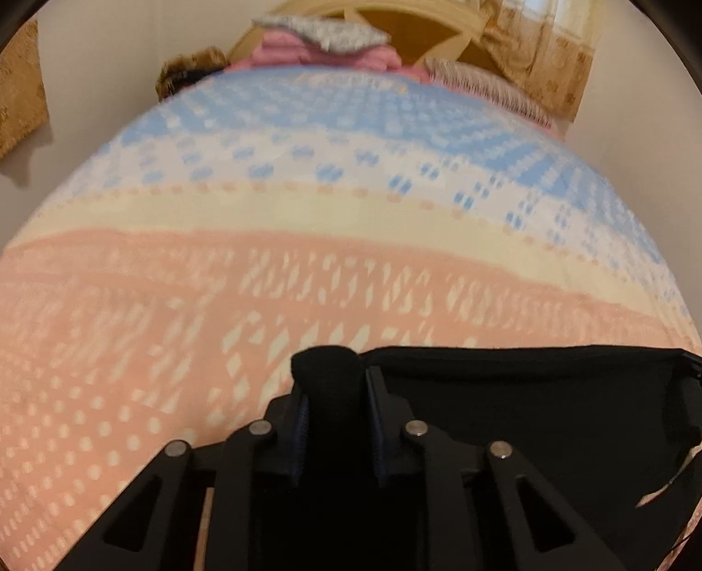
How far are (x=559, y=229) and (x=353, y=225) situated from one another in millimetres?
302

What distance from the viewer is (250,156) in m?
0.291

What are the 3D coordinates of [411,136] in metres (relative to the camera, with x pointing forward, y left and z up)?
(0.394, -0.098, 0.236)

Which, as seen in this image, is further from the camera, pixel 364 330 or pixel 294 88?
pixel 294 88

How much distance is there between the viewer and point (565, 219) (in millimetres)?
337

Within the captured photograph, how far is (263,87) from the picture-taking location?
54.6 cm

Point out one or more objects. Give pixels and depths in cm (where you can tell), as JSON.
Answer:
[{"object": "blanket", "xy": [300, 220], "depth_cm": 22.9}, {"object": "wooden headboard", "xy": [391, 12]}, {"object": "striped pillow", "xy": [482, 82], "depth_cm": 98.8}]

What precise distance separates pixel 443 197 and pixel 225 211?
0.723ft

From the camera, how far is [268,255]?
0.201 meters

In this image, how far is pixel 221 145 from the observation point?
1.014ft

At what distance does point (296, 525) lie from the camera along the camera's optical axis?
3.20 inches

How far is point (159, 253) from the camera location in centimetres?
18.9

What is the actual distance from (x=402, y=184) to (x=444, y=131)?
281mm

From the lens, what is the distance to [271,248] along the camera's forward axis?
0.673 ft

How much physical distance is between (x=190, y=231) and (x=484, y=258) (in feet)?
0.848

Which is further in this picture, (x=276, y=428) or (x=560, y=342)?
(x=560, y=342)

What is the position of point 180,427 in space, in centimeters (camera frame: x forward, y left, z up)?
(11.7, 9.1, -7.5)

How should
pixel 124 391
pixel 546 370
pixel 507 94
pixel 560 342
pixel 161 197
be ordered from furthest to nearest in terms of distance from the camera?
pixel 507 94 > pixel 161 197 > pixel 560 342 > pixel 546 370 > pixel 124 391
